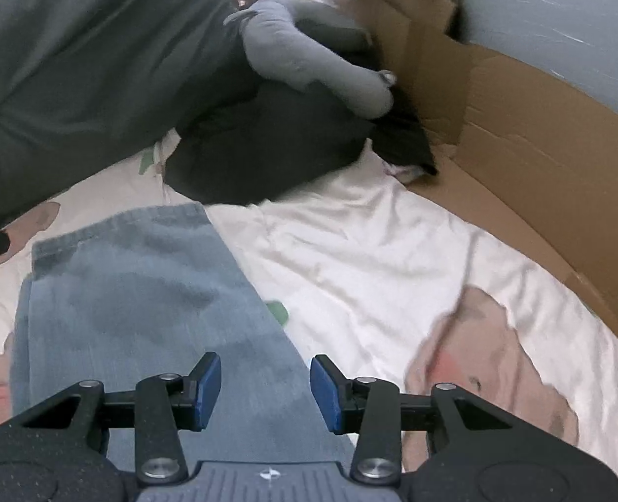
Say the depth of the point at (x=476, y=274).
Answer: About 14.9 inches.
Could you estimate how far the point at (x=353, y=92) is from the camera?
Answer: About 18.8 inches from the camera.
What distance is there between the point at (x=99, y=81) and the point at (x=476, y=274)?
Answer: roughly 22.8 inches
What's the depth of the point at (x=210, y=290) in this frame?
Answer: Close to 12.9 inches.
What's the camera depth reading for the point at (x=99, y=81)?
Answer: Its depth is about 17.5 inches.
